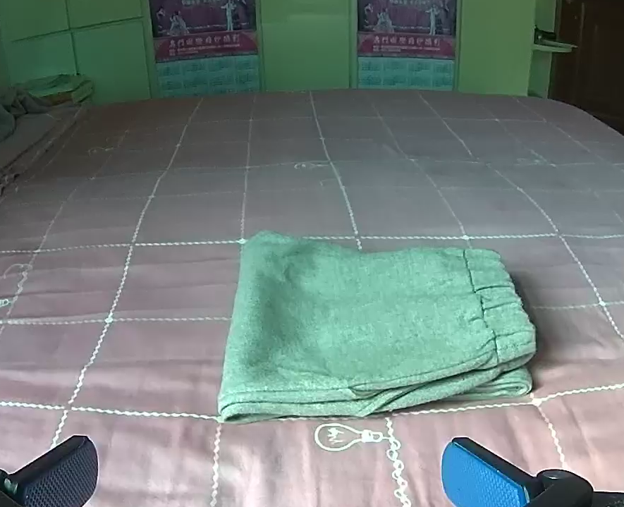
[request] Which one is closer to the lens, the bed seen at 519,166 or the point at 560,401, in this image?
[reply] The nearer one is the point at 560,401.
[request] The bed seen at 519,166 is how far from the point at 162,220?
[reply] Straight line: 67.2 cm.
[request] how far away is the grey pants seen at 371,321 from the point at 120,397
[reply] About 26.1 cm apart.
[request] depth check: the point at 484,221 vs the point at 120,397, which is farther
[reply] The point at 484,221 is the farther one.
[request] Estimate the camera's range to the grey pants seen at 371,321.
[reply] 52.3 cm or so.
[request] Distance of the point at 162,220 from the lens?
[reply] It's 77.0 cm away.
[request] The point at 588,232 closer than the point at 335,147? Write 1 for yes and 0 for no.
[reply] 1
